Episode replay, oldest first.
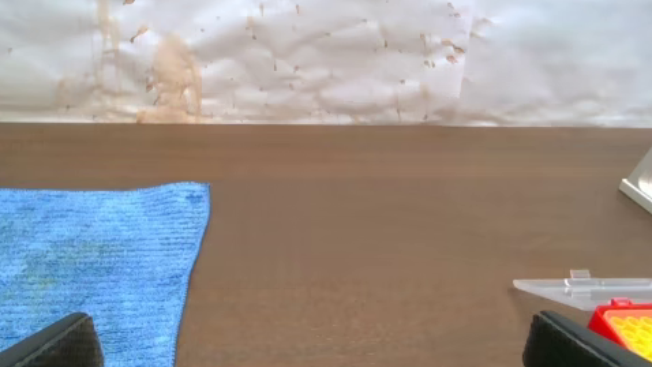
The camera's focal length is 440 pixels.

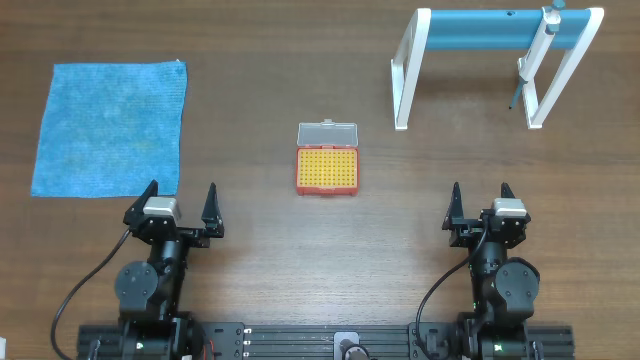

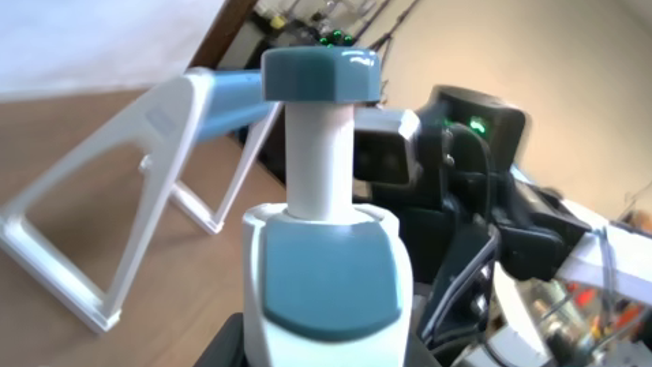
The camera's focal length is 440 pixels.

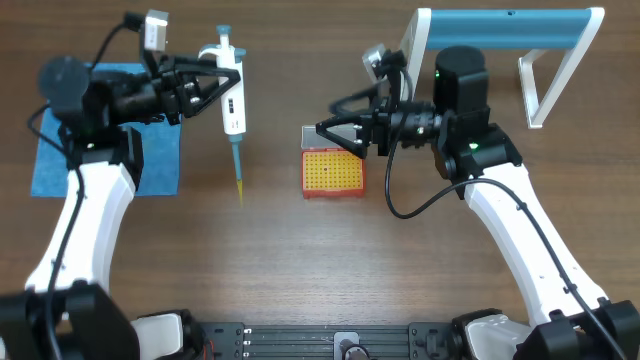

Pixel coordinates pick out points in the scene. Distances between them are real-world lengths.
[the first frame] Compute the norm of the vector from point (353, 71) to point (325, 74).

4 cm

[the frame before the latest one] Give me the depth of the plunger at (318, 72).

7 cm

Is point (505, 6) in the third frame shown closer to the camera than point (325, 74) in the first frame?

no

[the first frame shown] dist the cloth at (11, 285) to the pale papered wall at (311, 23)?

43 cm

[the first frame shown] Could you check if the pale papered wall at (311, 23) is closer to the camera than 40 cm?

no

